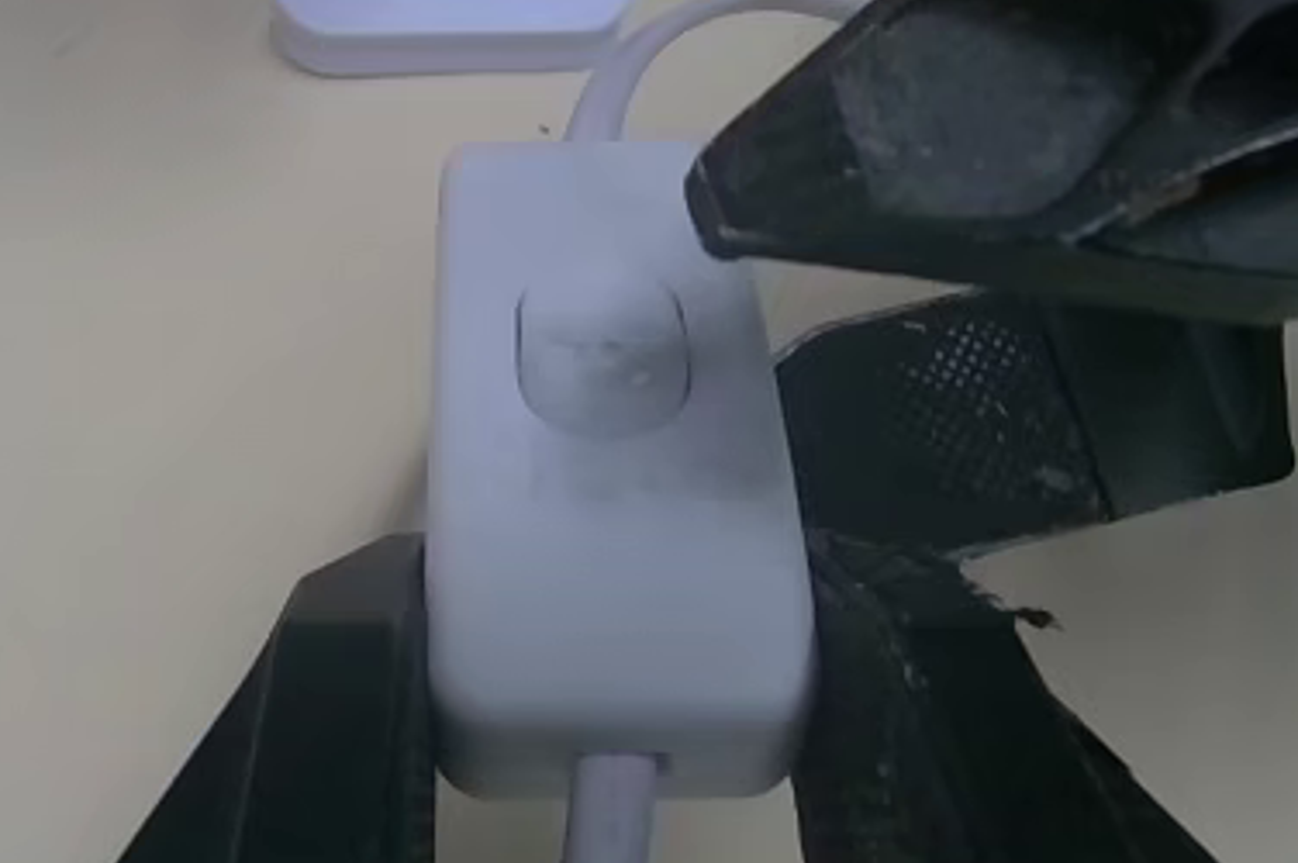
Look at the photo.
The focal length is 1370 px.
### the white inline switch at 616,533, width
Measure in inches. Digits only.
0.9

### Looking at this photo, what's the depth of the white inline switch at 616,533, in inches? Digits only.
3.3

